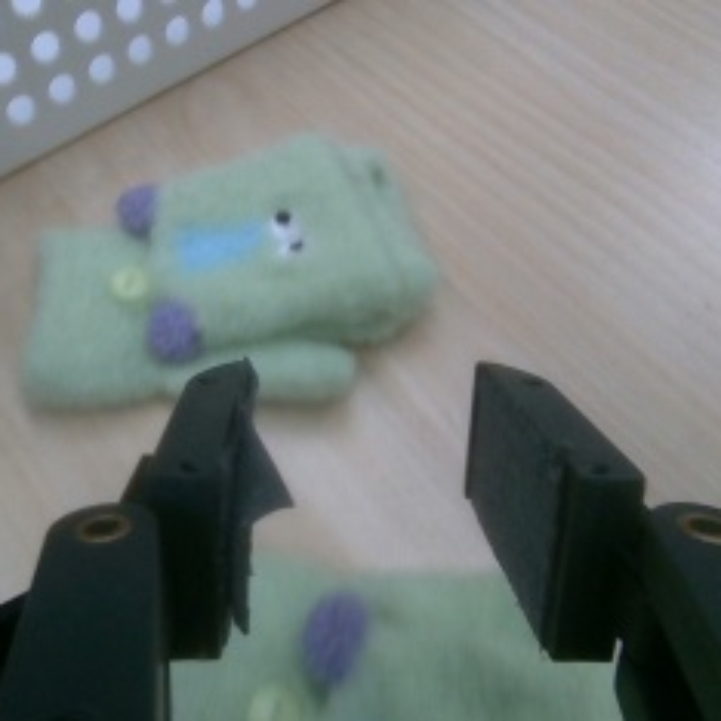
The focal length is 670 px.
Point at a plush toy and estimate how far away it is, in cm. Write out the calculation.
Location: (260, 263)
Endpoints: (41, 275), (430, 264)
Size in the image = sqrt((430 - 41)^2 + (275 - 264)^2) = 389 px
True size: about 11.4 cm
Distance = focal length * true size / size in the image = 670 * 11.4 / 389 = 19.6 cm
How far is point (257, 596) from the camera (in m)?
0.15
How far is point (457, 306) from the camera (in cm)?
20.1
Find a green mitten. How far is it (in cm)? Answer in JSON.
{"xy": [380, 654], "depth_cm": 13.6}
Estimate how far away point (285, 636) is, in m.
0.14
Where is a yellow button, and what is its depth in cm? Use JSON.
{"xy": [127, 278], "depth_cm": 19.3}
